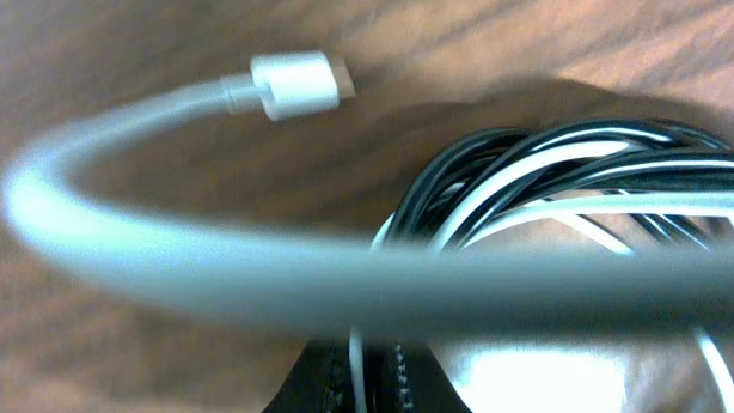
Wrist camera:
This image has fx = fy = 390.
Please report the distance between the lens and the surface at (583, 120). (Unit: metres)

about 0.090 m

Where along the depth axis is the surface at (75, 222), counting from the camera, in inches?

about 3.7 in

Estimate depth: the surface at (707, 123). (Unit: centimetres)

about 9.2 cm

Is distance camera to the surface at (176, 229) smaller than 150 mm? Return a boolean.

true

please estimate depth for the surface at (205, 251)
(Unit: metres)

about 0.095 m

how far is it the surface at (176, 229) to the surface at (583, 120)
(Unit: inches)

about 4.0 in

